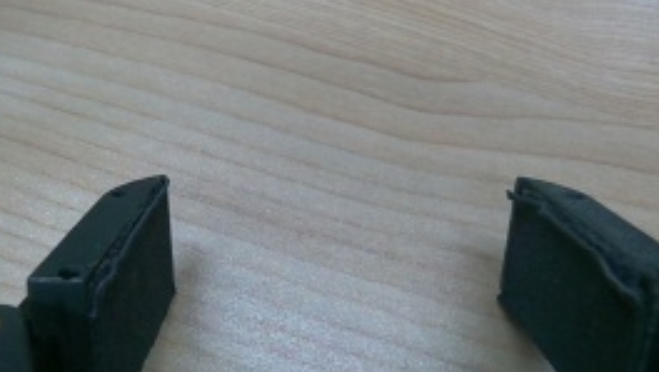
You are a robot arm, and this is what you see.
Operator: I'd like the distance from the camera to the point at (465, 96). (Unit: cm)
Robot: 13.2 cm from the camera.
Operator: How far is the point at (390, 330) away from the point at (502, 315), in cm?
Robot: Roughly 2.2 cm in a straight line.
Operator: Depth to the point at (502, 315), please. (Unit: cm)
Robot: Around 10.7 cm.
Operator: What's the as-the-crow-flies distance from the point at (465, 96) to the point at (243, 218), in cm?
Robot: roughly 6.1 cm
